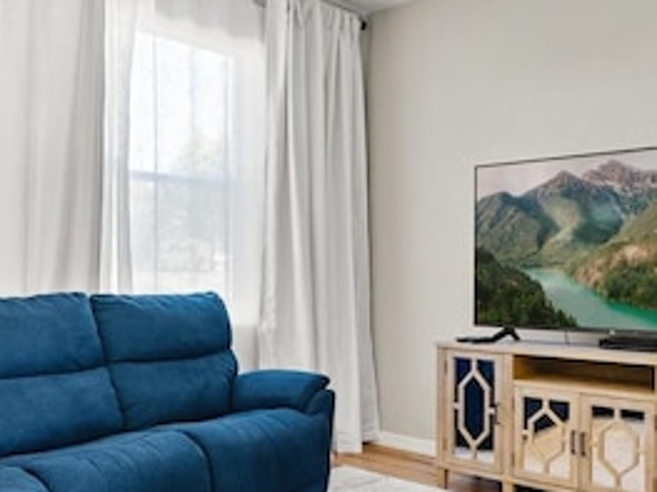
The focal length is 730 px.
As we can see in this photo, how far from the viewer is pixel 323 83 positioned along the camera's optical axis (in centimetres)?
436

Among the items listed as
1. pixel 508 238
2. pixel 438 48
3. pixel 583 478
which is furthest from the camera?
pixel 438 48

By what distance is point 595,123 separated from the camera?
11.9ft

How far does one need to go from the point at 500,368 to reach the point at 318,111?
1858 millimetres

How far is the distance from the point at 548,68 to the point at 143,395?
2.58m

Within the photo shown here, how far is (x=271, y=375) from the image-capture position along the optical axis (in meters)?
3.16

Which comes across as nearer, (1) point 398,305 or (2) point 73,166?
(2) point 73,166

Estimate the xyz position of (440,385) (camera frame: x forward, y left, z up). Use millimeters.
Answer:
(3622, -562, -700)

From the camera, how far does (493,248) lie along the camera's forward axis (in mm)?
3717

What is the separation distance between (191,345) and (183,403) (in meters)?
0.27

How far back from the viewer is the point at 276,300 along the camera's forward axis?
162 inches

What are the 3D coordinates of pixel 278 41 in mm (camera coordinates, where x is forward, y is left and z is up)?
(4111, 276, 1138)

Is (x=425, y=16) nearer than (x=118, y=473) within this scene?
No

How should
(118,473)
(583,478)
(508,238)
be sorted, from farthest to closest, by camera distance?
(508,238) > (583,478) > (118,473)

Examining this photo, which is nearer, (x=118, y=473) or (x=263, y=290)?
(x=118, y=473)

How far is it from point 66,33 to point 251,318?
1.71m

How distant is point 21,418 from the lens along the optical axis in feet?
8.15

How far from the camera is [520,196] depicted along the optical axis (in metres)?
3.62

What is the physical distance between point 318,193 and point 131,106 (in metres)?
1.22

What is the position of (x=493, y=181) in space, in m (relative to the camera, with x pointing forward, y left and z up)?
(3.72, -0.84, 0.33)

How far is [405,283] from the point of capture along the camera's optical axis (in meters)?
4.44

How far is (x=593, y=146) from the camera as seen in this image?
3.62 metres

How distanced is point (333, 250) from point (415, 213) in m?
0.55
